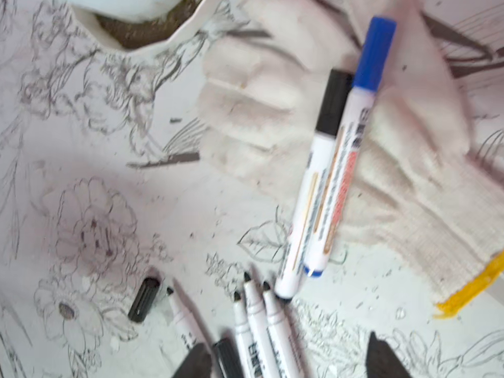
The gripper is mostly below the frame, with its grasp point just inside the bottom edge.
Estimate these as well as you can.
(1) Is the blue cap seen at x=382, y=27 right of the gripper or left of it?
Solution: Relative to the end effector, the blue cap seen at x=382, y=27 falls on the right.
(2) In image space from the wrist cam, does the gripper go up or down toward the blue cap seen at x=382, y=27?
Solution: In this camera frame, the fingers aim at the blue cap seen at x=382, y=27 once they move up.
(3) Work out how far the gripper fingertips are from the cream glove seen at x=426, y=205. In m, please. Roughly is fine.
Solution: Measured from the fingertips, the cream glove seen at x=426, y=205 is 0.12 m away.
